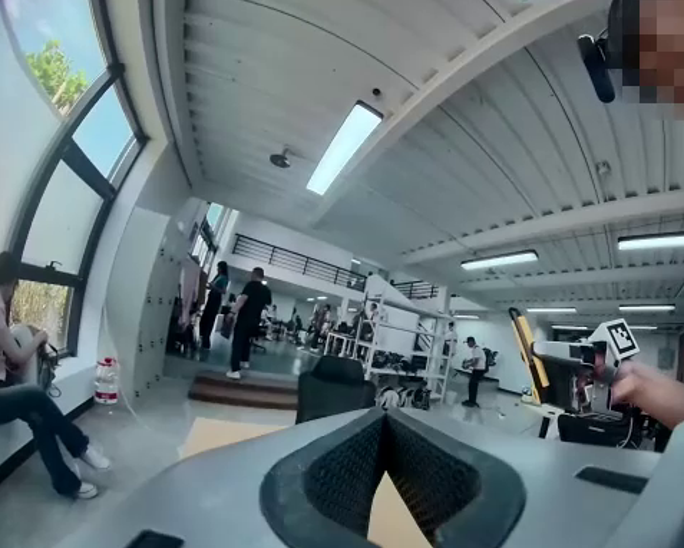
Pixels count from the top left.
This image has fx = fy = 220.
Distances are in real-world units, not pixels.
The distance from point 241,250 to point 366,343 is 328 centimeters.
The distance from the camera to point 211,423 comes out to 63 centimeters.
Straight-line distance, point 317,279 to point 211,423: 388 centimeters.
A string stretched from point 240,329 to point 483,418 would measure 382 centimeters.
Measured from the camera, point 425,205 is 230 centimeters away.
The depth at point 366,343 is 303 centimeters.
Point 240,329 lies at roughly 271 centimeters from the camera.
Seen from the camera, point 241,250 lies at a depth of 458 centimeters.
